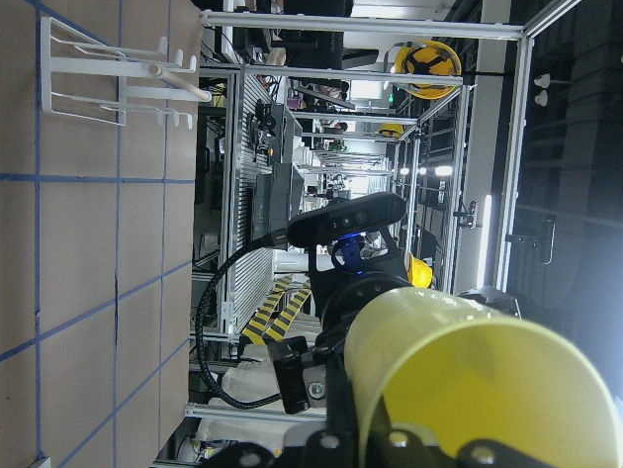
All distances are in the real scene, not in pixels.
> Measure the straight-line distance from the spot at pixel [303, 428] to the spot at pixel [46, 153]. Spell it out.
twenty-seven inches
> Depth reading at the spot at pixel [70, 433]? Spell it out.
thirty-one inches
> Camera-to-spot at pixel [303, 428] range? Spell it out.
five inches
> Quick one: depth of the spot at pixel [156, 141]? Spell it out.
forty-two inches
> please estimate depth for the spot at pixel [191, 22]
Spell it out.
forty-eight inches
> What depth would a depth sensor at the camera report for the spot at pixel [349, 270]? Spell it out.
thirteen inches
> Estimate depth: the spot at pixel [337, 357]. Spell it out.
nine inches
